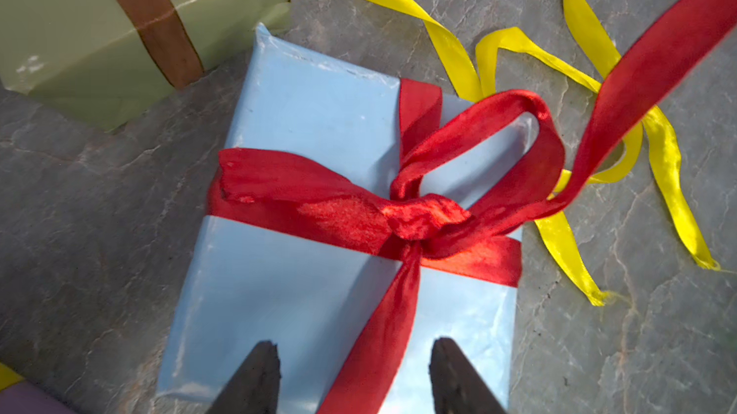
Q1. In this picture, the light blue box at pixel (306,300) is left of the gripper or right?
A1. Left, that's it.

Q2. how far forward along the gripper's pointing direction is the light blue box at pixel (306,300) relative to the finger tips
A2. 0.9 inches ahead.

